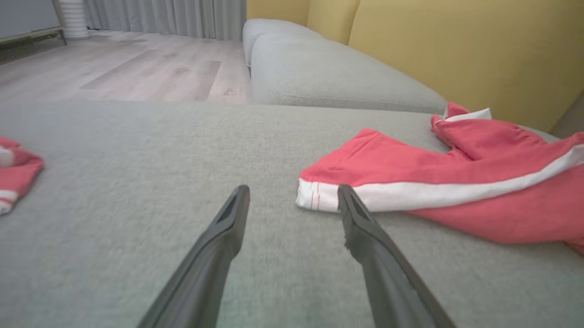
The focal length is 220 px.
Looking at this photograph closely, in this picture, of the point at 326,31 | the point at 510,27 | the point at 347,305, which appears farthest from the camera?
the point at 326,31

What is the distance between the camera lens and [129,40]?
2.361m

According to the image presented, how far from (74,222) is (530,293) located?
0.295m

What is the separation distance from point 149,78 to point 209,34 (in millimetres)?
1986

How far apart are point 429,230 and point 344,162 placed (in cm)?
8.3

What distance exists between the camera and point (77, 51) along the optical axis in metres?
1.824

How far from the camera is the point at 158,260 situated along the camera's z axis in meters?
0.123

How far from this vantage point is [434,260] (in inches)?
5.64

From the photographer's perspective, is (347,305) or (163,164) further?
(163,164)

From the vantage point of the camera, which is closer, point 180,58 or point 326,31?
point 326,31

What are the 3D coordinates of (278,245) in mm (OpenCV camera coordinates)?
(-8, 44, 139)

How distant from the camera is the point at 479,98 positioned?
0.622m

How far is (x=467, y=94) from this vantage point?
649mm

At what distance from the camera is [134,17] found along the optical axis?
8.971 feet

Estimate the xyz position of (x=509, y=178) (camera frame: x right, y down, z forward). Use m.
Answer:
(0.175, 0.003, 0.173)

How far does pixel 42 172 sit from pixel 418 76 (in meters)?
1.026

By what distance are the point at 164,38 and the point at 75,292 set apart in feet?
11.056

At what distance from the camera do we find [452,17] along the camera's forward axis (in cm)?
69.4

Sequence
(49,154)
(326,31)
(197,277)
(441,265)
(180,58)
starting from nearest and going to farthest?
1. (197,277)
2. (441,265)
3. (49,154)
4. (326,31)
5. (180,58)

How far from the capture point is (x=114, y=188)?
0.524 feet

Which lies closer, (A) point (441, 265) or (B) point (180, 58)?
(A) point (441, 265)

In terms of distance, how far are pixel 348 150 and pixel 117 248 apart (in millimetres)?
195

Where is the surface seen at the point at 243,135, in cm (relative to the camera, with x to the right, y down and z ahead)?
(-5.2, -4.2, 24.0)
